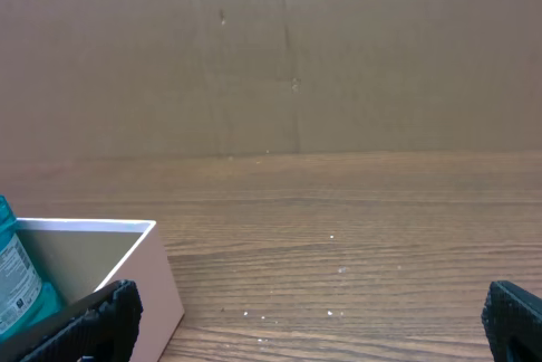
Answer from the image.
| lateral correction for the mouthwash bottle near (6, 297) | 23 cm left |
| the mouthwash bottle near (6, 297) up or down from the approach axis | down |
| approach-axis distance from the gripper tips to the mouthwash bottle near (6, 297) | 14 cm |
